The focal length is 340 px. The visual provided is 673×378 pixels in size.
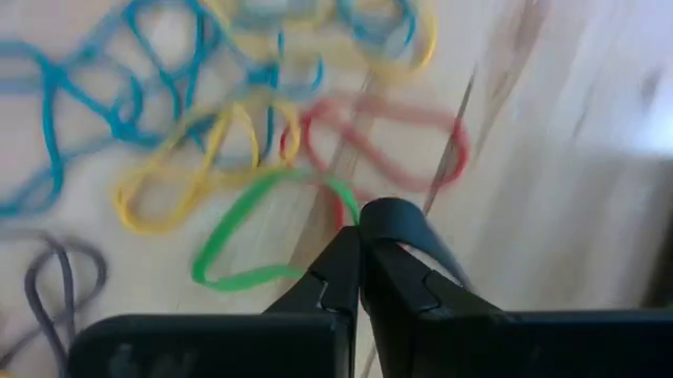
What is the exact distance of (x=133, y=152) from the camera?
13.3 centimetres

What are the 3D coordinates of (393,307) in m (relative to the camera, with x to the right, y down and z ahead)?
(0.013, 0.026, 0.076)

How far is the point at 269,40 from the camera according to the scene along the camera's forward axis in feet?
0.469

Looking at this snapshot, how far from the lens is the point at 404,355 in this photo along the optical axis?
70 millimetres

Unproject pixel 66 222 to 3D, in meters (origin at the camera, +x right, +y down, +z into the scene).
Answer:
(-0.101, 0.013, 0.129)

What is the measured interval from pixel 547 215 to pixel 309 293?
13.1 cm

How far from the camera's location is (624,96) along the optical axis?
16.0cm

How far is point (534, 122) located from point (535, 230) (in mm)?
49

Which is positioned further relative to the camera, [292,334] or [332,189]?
[332,189]

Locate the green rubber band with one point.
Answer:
(252, 236)

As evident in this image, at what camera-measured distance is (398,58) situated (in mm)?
149

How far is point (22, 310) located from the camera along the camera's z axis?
12.4 centimetres

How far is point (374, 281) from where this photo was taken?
89mm

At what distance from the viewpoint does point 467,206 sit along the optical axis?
0.482 feet

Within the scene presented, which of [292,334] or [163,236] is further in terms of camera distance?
[163,236]

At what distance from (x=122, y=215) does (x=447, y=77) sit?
14.4cm

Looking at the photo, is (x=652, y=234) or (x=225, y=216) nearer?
(x=225, y=216)

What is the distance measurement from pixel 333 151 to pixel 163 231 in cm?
7.4
